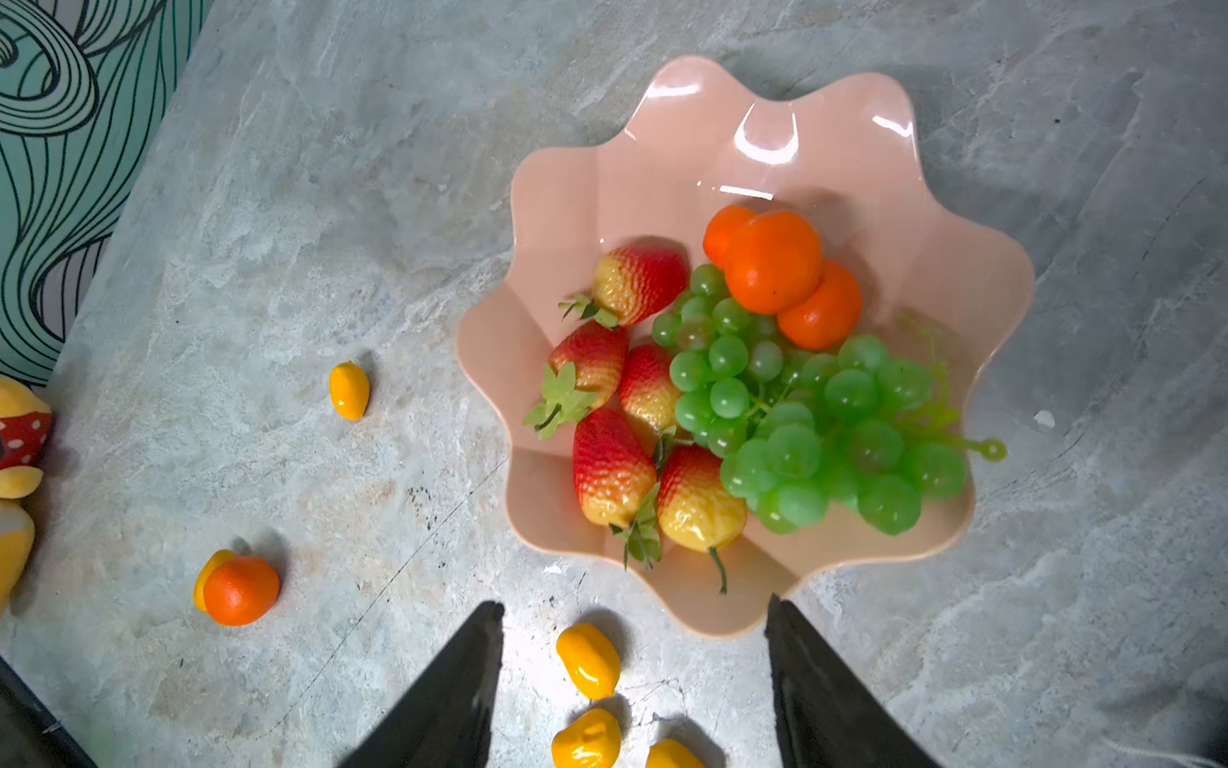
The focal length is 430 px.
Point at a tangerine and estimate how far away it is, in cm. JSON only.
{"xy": [774, 257], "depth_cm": 19.0}
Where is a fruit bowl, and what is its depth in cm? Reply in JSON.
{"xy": [710, 148], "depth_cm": 24.4}
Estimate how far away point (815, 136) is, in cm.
21.9
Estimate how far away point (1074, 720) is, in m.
0.194
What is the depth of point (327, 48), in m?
0.410
